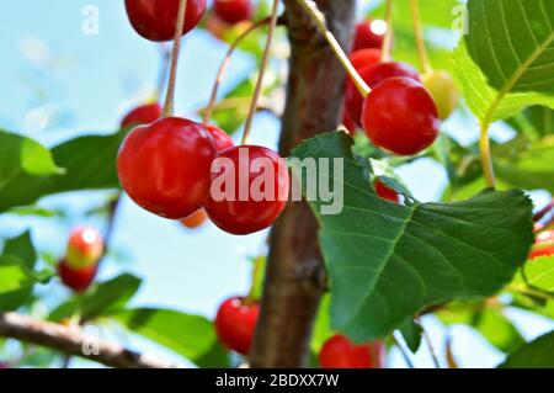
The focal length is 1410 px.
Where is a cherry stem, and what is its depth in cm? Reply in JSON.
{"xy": [227, 65], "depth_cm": 37.9}
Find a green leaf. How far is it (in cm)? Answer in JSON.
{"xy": [411, 248], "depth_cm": 30.4}
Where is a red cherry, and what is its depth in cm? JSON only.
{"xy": [168, 166], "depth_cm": 32.2}
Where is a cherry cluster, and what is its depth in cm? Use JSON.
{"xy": [81, 259], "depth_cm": 59.3}
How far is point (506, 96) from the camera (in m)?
0.375
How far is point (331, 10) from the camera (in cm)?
40.9
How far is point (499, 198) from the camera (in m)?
0.336
